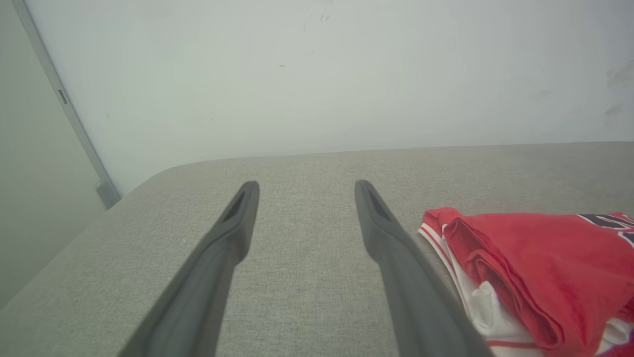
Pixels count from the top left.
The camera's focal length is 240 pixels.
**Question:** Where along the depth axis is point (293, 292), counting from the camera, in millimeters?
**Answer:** 223 millimetres.

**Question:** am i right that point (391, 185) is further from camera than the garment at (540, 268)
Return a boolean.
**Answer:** True

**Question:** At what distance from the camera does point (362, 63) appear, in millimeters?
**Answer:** 573 millimetres.

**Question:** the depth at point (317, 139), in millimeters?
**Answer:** 666 millimetres.

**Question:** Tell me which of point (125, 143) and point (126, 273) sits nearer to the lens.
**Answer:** Point (126, 273).

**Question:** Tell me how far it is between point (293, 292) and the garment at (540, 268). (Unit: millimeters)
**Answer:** 205 millimetres.

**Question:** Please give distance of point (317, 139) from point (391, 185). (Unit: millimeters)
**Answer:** 346 millimetres.

